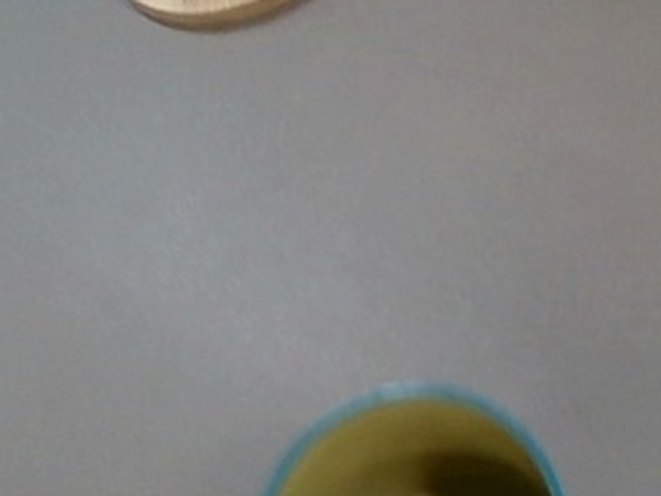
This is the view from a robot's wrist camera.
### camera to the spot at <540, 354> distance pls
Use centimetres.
35.5 centimeters

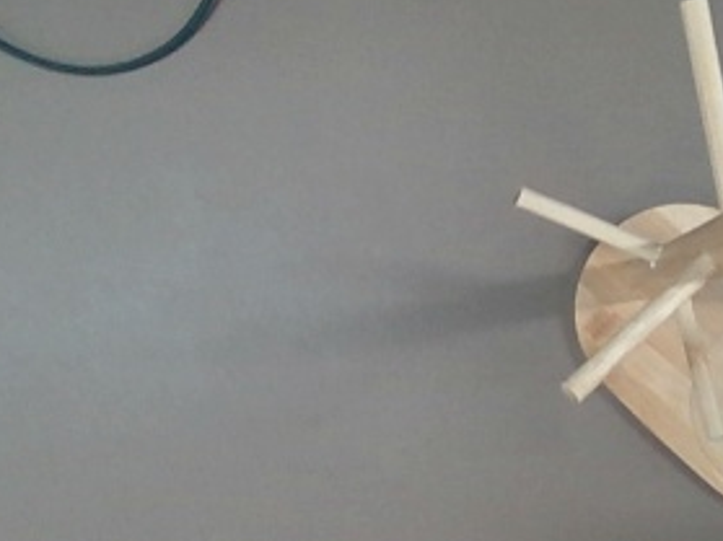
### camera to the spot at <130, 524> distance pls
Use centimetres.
64.3 centimeters

